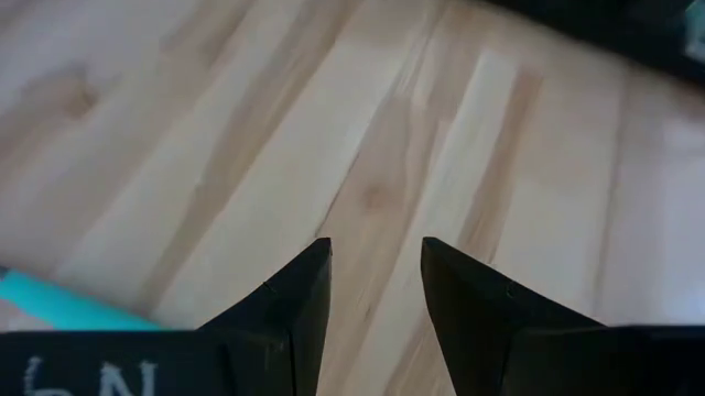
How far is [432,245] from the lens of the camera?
100mm

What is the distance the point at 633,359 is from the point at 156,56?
225mm

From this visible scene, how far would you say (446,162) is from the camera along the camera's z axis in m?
0.188

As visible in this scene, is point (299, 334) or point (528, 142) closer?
point (299, 334)

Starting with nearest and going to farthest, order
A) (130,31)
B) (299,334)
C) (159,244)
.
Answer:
(299,334), (159,244), (130,31)

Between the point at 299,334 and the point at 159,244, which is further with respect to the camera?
the point at 159,244

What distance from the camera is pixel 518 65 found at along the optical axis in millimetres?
223

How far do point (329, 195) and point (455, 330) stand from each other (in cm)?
10.1

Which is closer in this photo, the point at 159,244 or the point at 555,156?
the point at 159,244

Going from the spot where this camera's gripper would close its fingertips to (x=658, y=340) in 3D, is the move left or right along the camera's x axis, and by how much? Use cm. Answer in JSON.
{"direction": "right", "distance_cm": 2.2}

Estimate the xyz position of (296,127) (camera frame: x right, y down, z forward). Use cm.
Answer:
(-2.8, -3.5, 18.5)

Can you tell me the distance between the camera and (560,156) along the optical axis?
19.8cm

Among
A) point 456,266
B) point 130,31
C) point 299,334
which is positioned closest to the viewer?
point 299,334

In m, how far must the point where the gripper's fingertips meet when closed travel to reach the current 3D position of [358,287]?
0.052

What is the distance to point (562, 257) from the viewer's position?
174mm

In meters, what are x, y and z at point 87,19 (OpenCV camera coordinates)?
(-0.146, -0.098, 0.196)

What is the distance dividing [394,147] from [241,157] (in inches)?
3.05

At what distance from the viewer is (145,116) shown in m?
0.176

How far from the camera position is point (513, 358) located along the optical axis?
61 mm

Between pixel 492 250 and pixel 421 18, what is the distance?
155 millimetres

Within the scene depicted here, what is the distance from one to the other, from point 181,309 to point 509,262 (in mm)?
147

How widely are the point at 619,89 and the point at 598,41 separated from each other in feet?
0.122

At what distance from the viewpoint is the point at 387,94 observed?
0.660 ft

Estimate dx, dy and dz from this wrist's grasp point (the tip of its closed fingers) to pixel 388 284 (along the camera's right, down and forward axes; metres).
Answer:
(0.006, 0.021, 0.049)

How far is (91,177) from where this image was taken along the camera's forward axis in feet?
0.527

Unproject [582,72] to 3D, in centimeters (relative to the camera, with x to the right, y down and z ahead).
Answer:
(14.9, -8.0, 22.9)

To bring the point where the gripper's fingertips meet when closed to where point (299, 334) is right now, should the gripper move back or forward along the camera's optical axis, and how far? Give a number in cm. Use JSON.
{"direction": "back", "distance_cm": 4.9}
